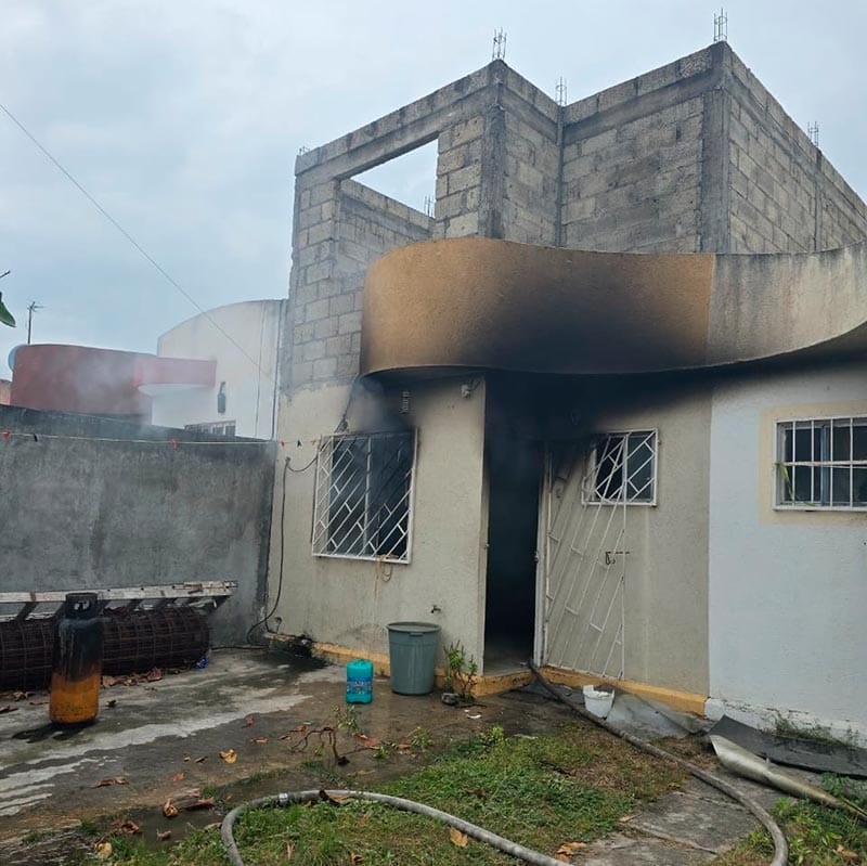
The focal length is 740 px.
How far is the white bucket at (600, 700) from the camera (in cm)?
654.7
